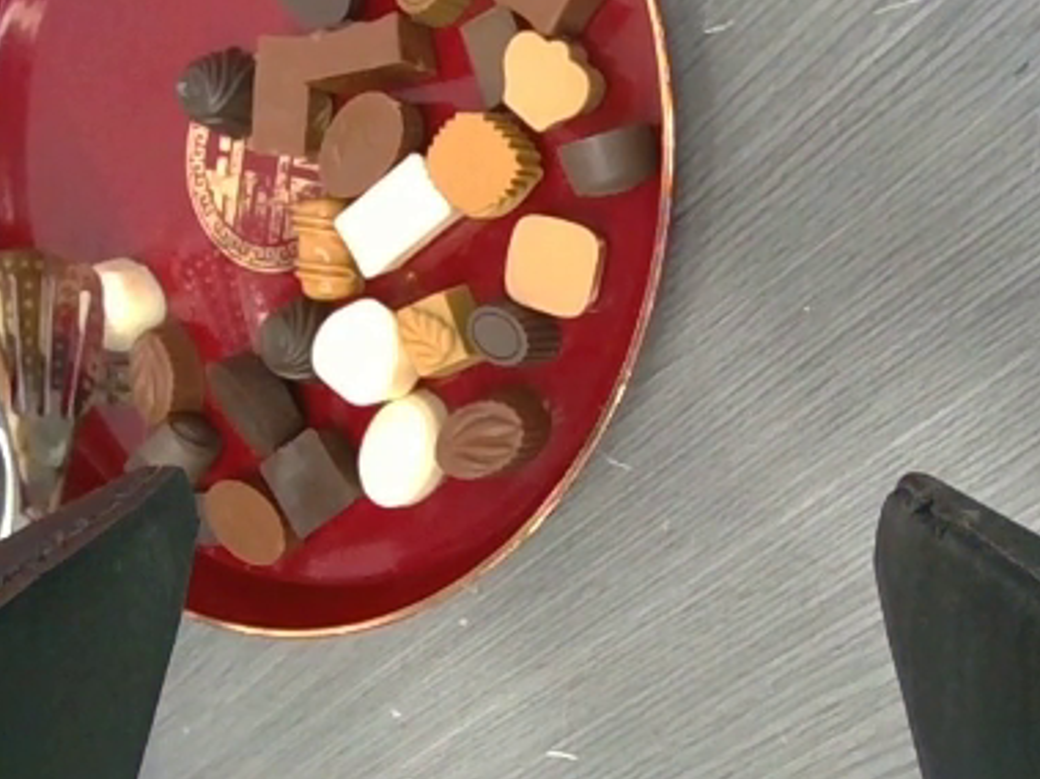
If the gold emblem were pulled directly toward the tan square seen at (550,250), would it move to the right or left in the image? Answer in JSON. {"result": "right"}
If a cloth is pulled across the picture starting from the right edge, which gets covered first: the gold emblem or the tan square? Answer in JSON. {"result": "the tan square"}
